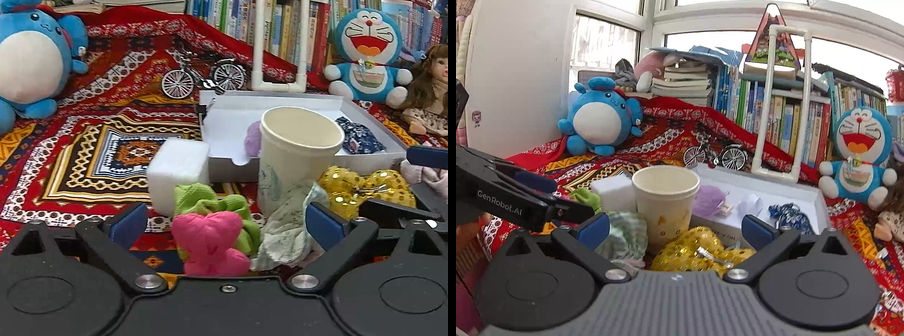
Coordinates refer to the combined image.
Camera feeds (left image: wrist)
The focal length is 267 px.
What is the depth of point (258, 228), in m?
0.212
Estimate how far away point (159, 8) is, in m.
0.476
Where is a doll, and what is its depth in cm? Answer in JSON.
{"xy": [441, 94], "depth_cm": 46.3}
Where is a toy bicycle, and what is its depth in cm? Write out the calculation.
Position in the image: (203, 81)
Endpoints: (163, 77), (243, 68)
Size in the image = sqrt((243 - 163)^2 + (77 - 68)^2) = 81 px
True size: about 17.4 cm
Distance from the camera = focal length * true size / size in the image = 267 * 17.4 / 81 = 57.4 cm
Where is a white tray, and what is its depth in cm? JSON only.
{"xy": [233, 124], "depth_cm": 43.0}
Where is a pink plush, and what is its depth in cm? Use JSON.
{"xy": [210, 237], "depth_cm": 15.6}
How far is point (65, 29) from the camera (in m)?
0.408
